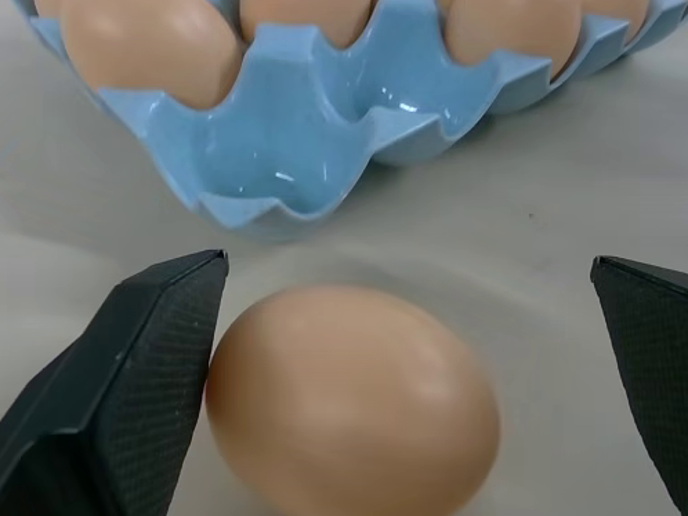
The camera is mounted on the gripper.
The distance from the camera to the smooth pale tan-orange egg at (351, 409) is 7.6 cm.
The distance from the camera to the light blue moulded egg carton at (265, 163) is 14.5 cm.
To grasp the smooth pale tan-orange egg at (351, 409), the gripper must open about 4.6 cm.
